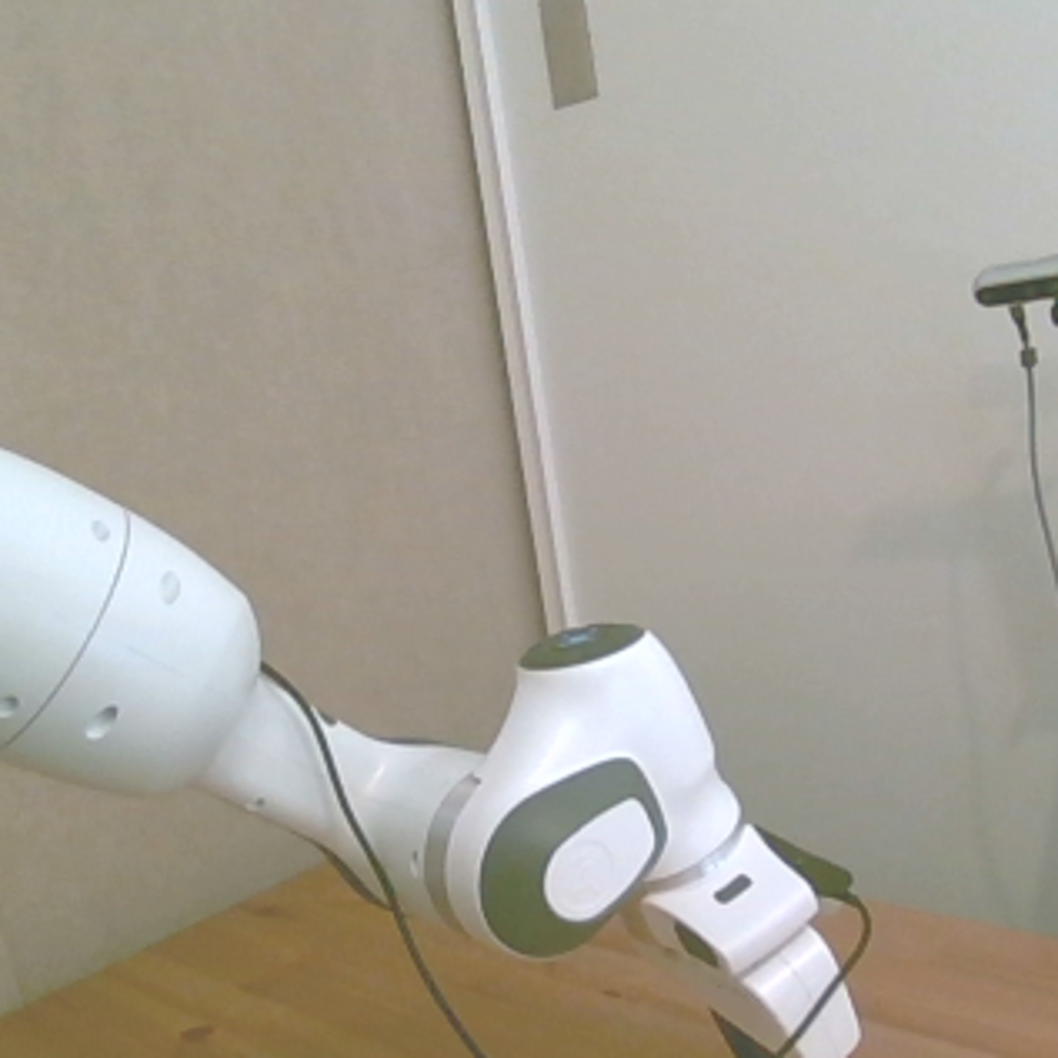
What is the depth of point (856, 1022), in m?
0.698
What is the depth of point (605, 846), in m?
0.639
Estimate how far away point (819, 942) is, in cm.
69.1
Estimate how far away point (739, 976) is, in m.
0.675
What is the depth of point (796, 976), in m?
0.683
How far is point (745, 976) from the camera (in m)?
0.683
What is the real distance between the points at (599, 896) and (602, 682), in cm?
10.5
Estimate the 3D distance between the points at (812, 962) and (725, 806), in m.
0.094
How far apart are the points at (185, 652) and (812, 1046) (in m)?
0.382
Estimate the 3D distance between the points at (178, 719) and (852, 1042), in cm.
39.3
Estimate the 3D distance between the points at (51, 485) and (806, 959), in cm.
42.5
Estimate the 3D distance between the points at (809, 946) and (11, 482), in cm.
43.7
